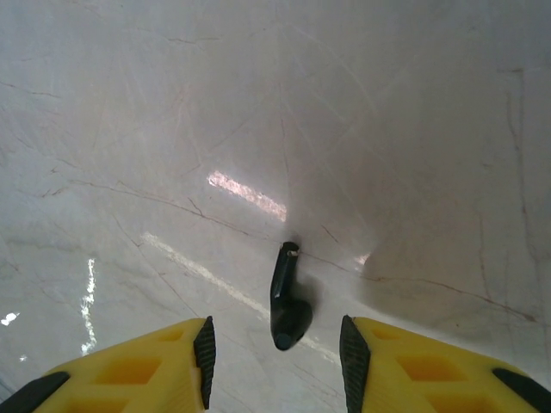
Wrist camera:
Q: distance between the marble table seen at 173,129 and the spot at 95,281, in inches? About 3.8 in.
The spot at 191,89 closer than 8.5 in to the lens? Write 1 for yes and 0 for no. 1
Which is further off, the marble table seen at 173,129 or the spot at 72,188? The spot at 72,188.
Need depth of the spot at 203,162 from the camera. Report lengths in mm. About 106 mm.
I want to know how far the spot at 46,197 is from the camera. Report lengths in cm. About 15.1 cm.
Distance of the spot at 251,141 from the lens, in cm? About 9.6 cm.
